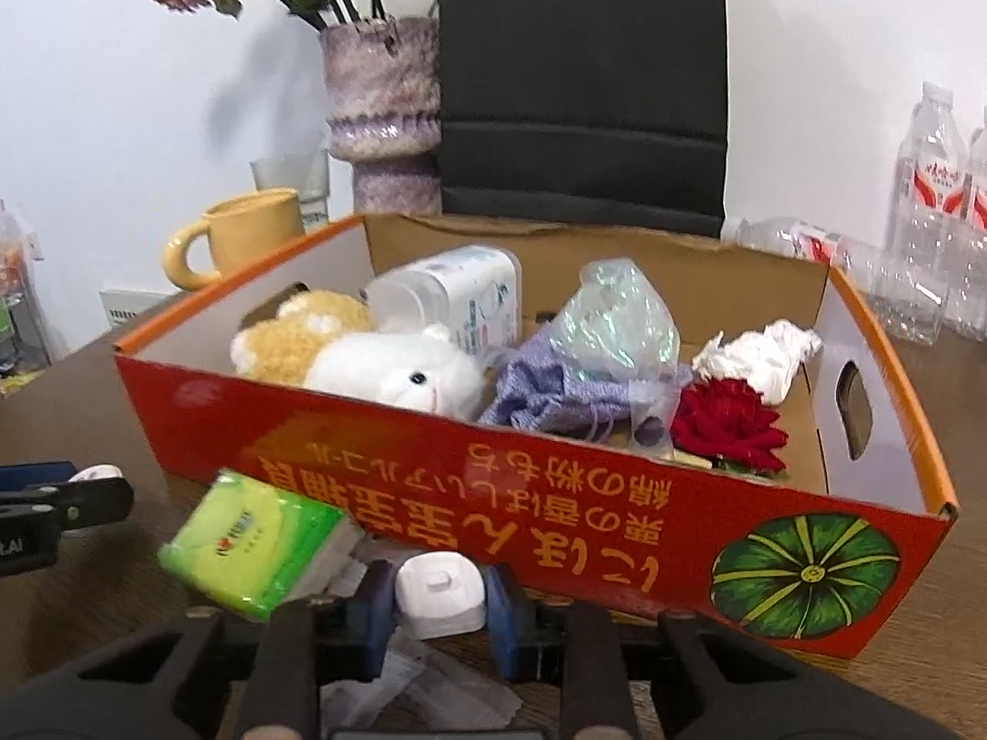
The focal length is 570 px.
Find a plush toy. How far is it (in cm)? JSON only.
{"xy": [420, 372], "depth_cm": 23.7}
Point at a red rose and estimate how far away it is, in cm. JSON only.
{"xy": [723, 420], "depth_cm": 22.0}
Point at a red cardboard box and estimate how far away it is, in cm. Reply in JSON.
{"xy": [811, 557], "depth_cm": 13.3}
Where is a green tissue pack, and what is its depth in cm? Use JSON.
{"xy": [255, 546], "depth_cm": 19.1}
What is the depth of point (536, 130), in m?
0.42
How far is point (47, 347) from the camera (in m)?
1.50
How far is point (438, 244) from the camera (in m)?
0.38
